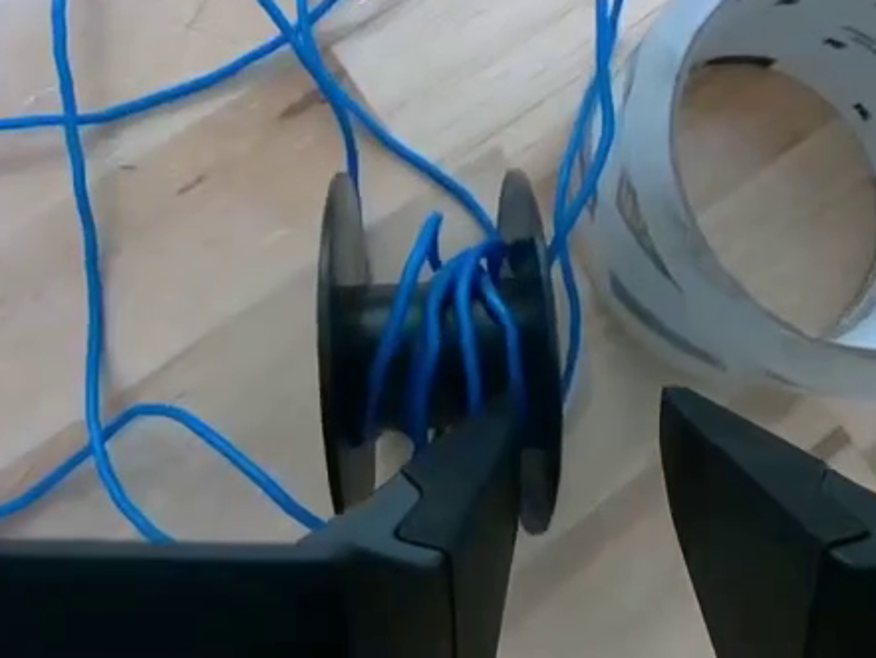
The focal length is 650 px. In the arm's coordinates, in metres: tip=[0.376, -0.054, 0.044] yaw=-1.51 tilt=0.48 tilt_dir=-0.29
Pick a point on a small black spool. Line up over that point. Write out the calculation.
Small black spool: pixel (430, 368)
Going straight down, the gripper lands at: (527, 403)
Offset right in the picture ≈ -0.026 m
Offset up in the picture ≈ 0.009 m
Picture right, in the arm's axes = (cos(yaw), sin(yaw)) = (cos(-1.51), sin(-1.51)) = (0.061, -0.998)
Picture up, in the arm's axes = (-sin(yaw), cos(yaw)) = (0.998, 0.061)
Move = offset right × picture right + offset up × picture up = -0.026 × (0.061, -0.998) + 0.009 × (0.998, 0.061) = (0.007, 0.026) m
Goal = tip + move = (0.376, -0.054) + (0.007, 0.026) = (0.383, -0.028) m
Length of the move = √(0.007² + 0.026²) = 0.027 m
Lined up already (within 0.02 m)? 0.027 ≥ 0.02, so no
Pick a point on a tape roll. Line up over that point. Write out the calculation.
Tape roll: pixel (857, 164)
Going straight down, the gripper lands at: (527, 403)
Offset right in the picture ≈ 0.089 m
Offset up in the picture ≈ 0.063 m
Picture right, in the arm's axes = (cos(yaw), sin(yaw)) = (cos(-1.51), sin(-1.51)) = (0.061, -0.998)
Picture up, in the arm's axes = (-sin(yaw), cos(yaw)) = (0.998, 0.061)
Move = offset right × picture right + offset up × picture up = 0.089 × (0.061, -0.998) + 0.063 × (0.998, 0.061) = (0.068, -0.085) m
Goal = tip + move = (0.376, -0.054) + (0.068, -0.085) = (0.444, -0.139) m
Length of the move = √(0.068² + (-0.085)²) = 0.109 m
Lined up already (within 0.02 m)? 0.109 ≥ 0.02, so no
